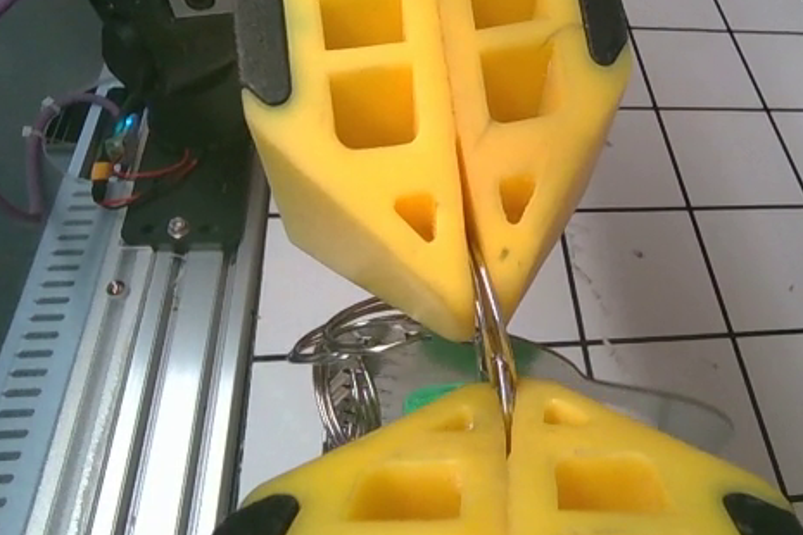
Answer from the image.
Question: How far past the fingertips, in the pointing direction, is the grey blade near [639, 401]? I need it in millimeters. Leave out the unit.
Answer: 235

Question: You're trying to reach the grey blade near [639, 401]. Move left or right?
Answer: right

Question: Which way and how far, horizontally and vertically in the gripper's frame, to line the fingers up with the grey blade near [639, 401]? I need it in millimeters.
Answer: right: 85; down: 232

